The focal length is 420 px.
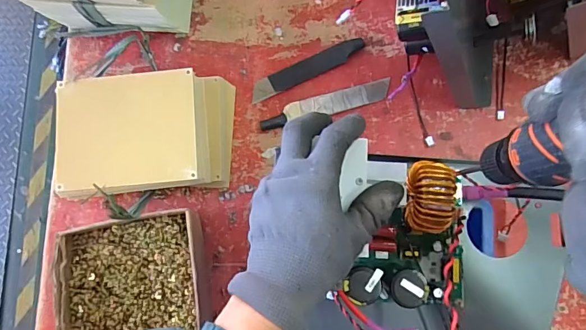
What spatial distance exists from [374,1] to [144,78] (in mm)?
291

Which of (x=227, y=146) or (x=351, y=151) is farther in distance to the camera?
(x=227, y=146)

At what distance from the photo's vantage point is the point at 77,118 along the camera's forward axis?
443 mm

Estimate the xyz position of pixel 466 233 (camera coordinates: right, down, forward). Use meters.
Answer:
(0.159, 0.063, 0.381)

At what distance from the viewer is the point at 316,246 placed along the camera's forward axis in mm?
263

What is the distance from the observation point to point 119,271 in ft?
1.46

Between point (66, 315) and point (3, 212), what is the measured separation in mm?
1076

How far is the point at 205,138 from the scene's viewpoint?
46.9 centimetres

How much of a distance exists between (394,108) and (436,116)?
0.05 metres

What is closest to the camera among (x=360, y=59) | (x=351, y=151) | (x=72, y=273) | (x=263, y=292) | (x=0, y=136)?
(x=263, y=292)

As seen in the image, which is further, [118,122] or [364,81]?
[364,81]

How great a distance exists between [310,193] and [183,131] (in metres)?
0.22

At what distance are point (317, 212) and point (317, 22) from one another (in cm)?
32.2

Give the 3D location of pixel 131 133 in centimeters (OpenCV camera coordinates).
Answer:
(-17.2, -3.4, 44.5)

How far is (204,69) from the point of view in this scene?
0.51 m

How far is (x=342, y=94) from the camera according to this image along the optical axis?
491 millimetres

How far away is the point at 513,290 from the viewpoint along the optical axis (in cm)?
36.8

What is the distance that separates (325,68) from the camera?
1.638ft

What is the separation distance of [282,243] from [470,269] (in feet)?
0.67

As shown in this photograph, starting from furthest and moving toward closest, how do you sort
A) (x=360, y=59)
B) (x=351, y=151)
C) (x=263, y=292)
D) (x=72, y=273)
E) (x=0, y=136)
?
(x=0, y=136) > (x=360, y=59) > (x=72, y=273) > (x=351, y=151) > (x=263, y=292)

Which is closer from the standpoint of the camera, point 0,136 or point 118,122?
point 118,122

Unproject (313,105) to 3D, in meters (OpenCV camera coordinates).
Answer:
(0.024, -0.070, 0.488)

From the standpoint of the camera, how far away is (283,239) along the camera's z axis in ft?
0.88
